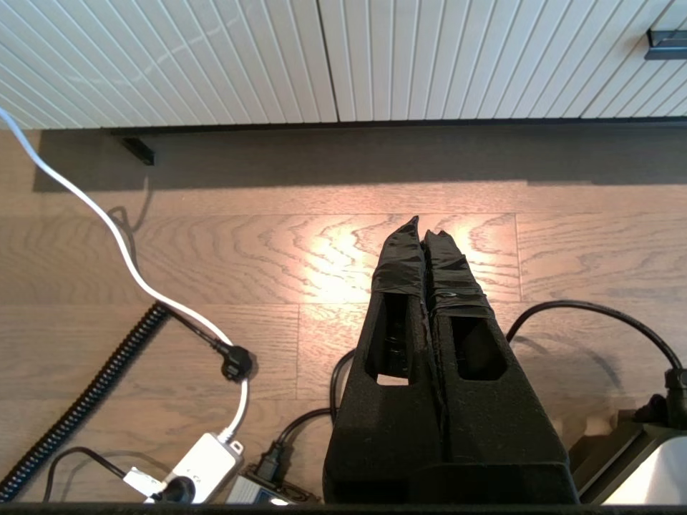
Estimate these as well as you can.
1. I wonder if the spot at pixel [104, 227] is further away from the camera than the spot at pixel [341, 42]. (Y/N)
Y
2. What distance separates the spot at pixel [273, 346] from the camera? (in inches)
25.0
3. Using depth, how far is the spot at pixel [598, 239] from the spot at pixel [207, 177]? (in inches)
22.6
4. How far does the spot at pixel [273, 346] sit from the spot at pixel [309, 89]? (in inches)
13.0
